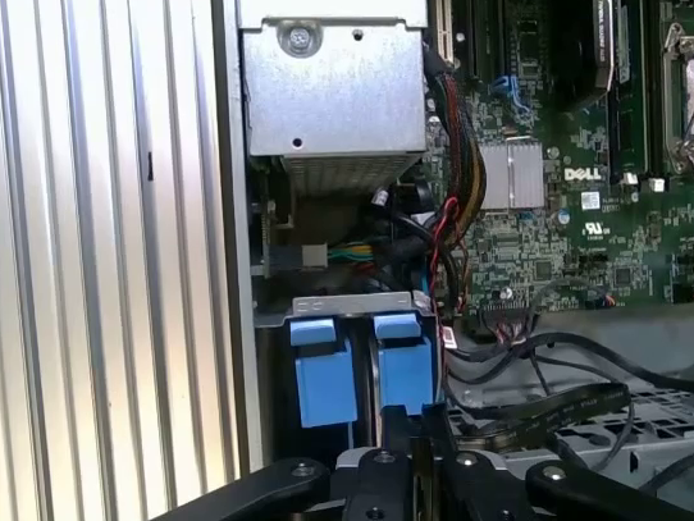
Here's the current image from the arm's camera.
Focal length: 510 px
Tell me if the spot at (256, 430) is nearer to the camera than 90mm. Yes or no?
no
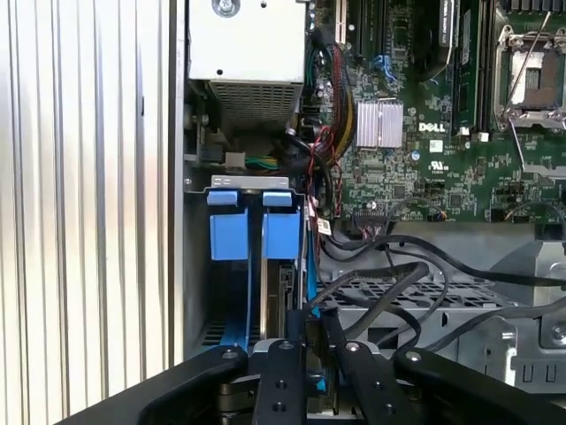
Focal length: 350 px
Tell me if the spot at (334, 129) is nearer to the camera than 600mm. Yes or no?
yes
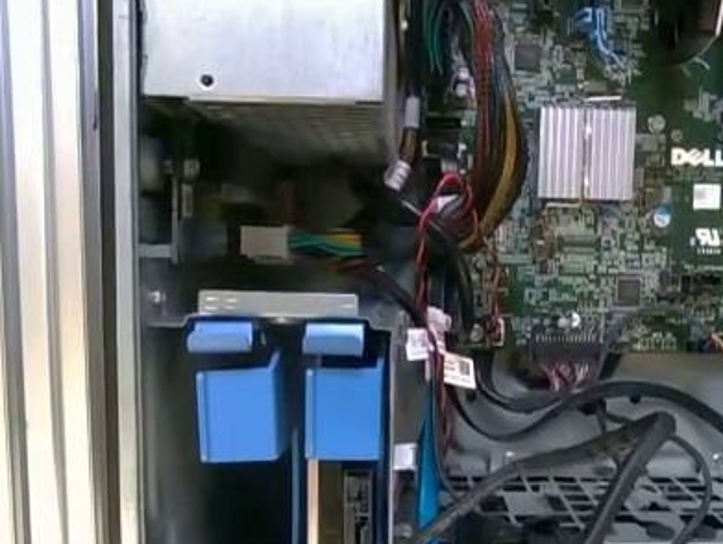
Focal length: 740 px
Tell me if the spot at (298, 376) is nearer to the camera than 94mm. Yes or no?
no
